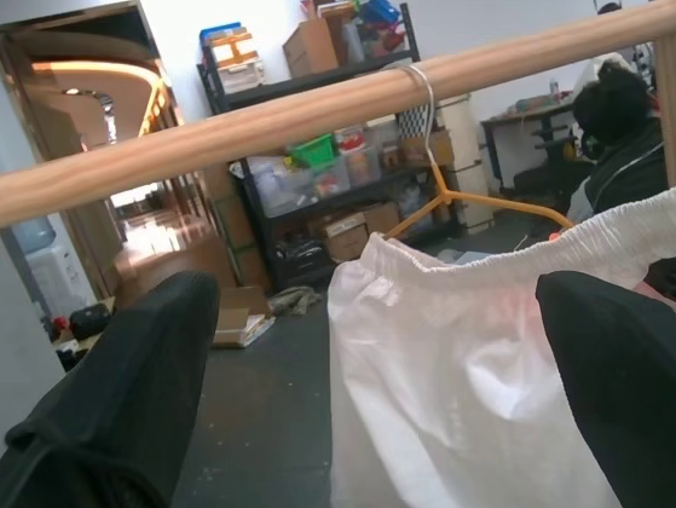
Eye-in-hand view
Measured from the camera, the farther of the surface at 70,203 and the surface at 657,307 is the surface at 70,203.
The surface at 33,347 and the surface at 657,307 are 98.4 cm apart.
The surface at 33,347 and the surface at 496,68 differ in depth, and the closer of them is the surface at 496,68.
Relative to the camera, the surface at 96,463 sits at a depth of 6.1 cm.
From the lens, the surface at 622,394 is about 7.6 cm away.
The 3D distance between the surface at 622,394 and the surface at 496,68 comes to 25.7 cm.
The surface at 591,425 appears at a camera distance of 8.5 cm.
